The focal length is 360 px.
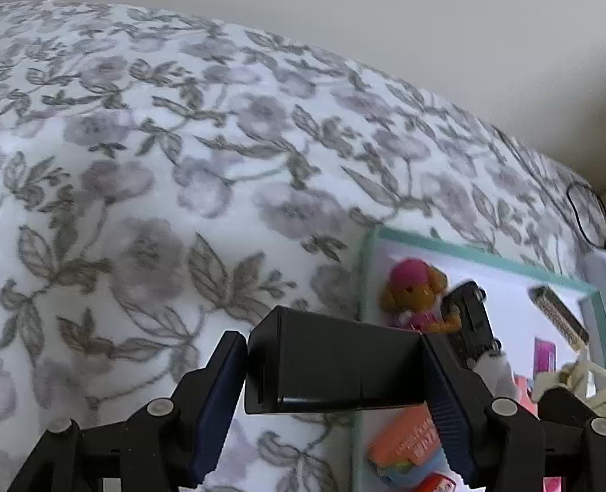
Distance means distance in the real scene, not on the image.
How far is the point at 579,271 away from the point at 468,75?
0.32 meters

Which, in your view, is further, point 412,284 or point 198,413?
point 412,284

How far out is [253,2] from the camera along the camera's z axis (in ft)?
1.41

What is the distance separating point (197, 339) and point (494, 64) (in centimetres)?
51.9

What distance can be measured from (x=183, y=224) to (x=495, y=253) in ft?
0.96

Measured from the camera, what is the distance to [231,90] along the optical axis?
356mm

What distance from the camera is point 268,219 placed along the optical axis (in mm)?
279

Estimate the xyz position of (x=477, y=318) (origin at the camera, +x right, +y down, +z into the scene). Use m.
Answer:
(0.127, 0.054, 0.236)

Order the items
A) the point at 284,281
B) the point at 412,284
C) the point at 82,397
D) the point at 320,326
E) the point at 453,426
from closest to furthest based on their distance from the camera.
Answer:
the point at 453,426 → the point at 320,326 → the point at 82,397 → the point at 412,284 → the point at 284,281

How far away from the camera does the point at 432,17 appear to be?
0.40m

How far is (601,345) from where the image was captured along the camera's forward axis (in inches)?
10.81

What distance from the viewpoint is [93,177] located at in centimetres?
25.9

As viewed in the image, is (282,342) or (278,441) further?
(278,441)

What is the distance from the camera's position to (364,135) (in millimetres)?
367

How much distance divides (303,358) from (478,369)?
17.6 cm

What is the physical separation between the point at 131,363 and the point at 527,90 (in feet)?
1.97

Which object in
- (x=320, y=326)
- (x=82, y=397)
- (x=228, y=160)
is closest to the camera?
(x=320, y=326)

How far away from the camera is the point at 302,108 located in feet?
1.20

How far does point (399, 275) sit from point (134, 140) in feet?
0.83

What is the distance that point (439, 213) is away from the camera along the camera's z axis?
32.8 cm

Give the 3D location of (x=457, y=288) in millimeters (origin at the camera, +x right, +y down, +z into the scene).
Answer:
(111, 30, 238)

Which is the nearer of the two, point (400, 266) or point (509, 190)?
point (400, 266)

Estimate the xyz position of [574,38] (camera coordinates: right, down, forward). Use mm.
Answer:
(394, -312, 344)
